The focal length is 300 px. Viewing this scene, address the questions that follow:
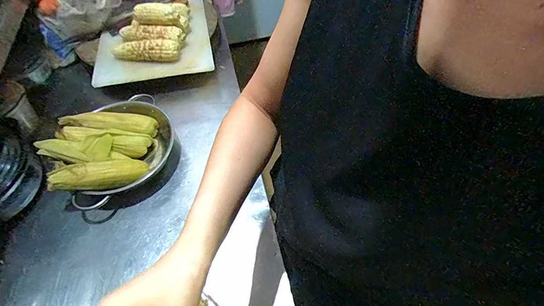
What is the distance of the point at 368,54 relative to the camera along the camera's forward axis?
0.932 feet

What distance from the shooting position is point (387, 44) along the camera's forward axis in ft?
0.910

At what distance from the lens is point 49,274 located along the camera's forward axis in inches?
24.00

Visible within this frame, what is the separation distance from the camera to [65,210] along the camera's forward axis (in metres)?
0.678

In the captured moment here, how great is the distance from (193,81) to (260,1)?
142.0cm

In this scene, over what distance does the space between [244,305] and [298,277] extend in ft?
0.571

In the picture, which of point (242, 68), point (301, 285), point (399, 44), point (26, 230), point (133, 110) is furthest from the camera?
point (242, 68)

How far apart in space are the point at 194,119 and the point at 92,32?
50.1 cm

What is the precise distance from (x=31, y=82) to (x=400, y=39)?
3.339 ft

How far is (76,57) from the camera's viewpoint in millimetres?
1015

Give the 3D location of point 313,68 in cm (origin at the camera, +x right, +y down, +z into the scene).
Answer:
(4.1, -8.2, 29.2)

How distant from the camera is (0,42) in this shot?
0.707 m

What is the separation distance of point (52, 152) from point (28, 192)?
99 mm

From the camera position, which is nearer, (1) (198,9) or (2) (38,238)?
(2) (38,238)

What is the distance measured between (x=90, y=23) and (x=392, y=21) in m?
0.990

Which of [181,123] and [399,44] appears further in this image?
[181,123]

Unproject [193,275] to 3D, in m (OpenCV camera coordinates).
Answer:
(-0.068, 0.106, 0.259)

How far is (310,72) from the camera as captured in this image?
0.964 ft

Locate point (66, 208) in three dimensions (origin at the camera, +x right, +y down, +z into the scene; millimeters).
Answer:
(-471, 127, 682)

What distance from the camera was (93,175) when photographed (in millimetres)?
634

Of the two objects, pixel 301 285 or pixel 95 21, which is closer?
pixel 301 285

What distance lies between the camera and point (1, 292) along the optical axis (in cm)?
56.4

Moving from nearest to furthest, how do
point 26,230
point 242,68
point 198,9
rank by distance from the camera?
point 26,230, point 198,9, point 242,68
